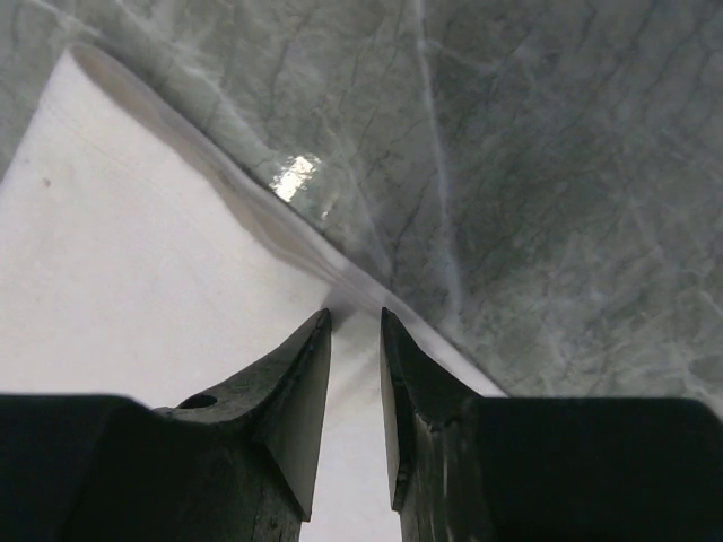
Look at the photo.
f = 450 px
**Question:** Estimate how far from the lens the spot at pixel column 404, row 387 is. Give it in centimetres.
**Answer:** It's 9 centimetres away.

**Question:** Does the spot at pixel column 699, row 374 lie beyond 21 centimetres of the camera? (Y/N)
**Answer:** N

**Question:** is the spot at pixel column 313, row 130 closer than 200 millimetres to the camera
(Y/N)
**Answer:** Y

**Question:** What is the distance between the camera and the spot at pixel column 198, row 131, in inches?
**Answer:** That's 5 inches.

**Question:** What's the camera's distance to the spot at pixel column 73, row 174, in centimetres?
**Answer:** I'd estimate 14 centimetres.

